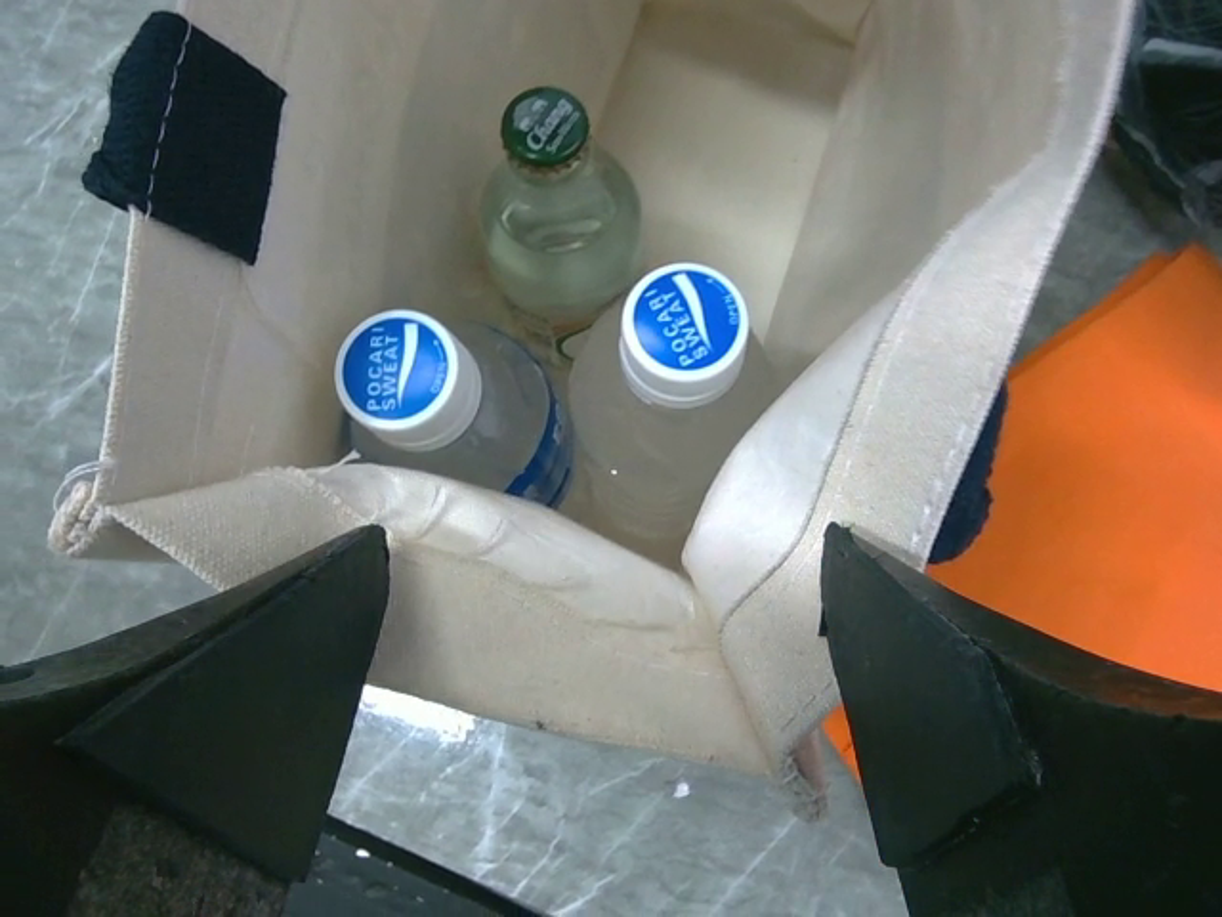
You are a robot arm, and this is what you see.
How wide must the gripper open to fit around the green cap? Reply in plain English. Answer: The green cap is roughly 1.0 inches across.
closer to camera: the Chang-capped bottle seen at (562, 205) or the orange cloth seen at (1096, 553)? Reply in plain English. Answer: Between the Chang-capped bottle seen at (562, 205) and the orange cloth seen at (1096, 553), the lens is nearest to the Chang-capped bottle.
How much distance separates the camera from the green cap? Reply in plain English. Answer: From the viewpoint of this photo, the green cap is 8.9 inches away.
